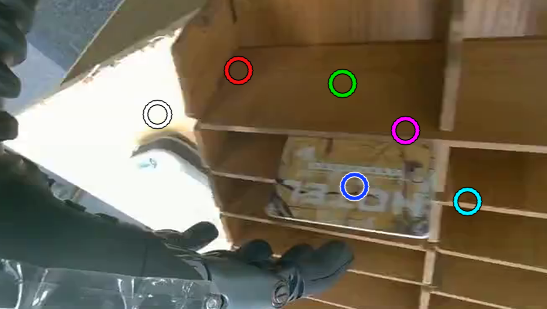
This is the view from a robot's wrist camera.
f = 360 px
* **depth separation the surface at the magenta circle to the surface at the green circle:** 2.4 centimeters
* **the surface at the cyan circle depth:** 13.5 centimeters
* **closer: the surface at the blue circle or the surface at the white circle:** the surface at the blue circle
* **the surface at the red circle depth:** 17.7 centimeters
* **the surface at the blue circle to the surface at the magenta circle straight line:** 2.8 centimeters
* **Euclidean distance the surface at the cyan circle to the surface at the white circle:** 26.0 centimeters
